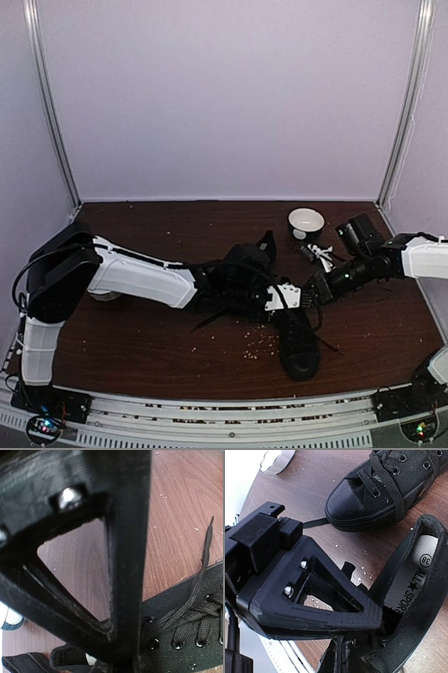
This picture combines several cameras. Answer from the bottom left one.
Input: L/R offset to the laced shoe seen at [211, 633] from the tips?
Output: Should be 5.7 centimeters right.
